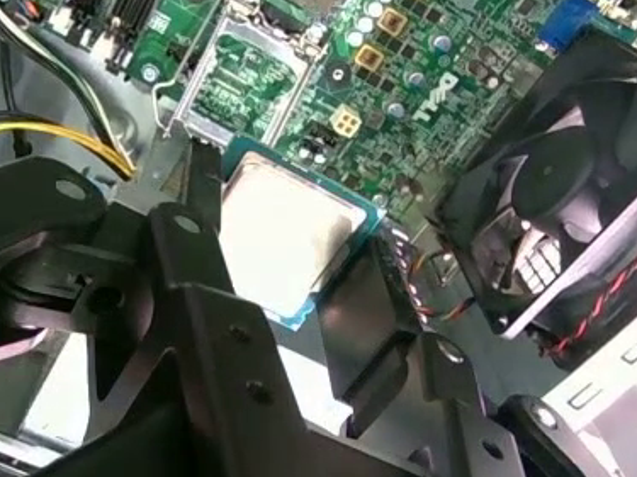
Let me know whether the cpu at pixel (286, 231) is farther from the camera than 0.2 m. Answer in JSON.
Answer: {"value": false}
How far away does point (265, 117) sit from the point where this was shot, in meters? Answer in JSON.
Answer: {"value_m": 0.329}
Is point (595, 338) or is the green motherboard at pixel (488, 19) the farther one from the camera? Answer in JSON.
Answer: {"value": "green motherboard at pixel (488, 19)"}
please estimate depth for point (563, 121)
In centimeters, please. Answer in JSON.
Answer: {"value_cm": 26.4}
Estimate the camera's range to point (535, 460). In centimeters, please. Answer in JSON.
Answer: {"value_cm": 11.9}
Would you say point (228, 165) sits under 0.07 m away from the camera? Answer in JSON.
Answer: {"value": false}
